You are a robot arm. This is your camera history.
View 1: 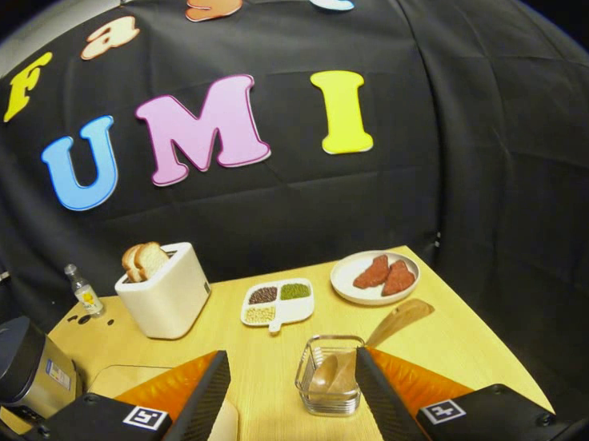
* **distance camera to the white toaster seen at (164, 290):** 44.1 centimetres
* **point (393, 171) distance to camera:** 79.6 centimetres
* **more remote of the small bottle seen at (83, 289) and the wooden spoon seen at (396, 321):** the small bottle
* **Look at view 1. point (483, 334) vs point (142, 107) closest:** point (483, 334)
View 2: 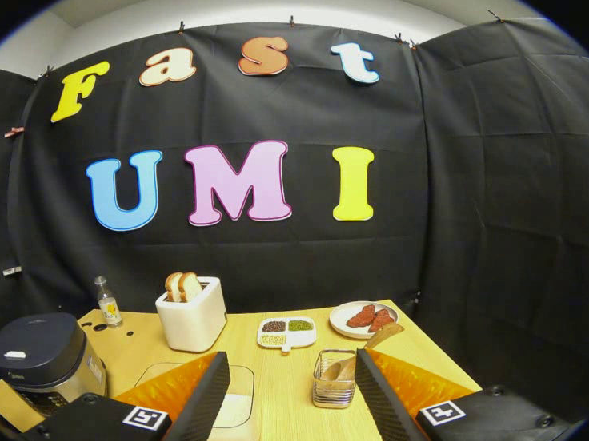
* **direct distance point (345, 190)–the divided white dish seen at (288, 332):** 59.9 centimetres
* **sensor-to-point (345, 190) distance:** 94.2 centimetres
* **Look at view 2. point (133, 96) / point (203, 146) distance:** 40.3 centimetres
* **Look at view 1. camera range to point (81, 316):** 57.1 centimetres
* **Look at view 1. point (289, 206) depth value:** 75.6 centimetres
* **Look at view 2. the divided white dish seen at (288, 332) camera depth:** 63.5 centimetres
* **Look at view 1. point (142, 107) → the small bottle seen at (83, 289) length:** 61.5 centimetres
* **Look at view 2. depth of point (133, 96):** 73.3 centimetres
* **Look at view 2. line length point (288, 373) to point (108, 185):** 88.4 centimetres
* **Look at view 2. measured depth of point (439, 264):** 96.0 centimetres
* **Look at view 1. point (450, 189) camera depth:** 80.6 centimetres
